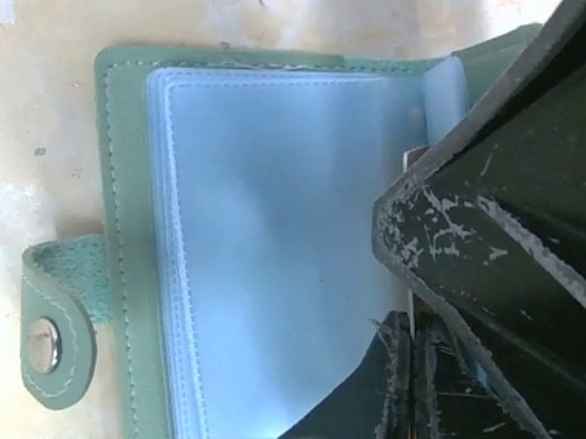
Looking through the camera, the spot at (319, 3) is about 172mm away.
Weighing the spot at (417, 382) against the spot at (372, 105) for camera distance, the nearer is the spot at (417, 382).
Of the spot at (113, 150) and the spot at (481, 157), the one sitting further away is the spot at (113, 150).
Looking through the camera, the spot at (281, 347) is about 171mm away.
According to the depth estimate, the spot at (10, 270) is 160mm from the camera.
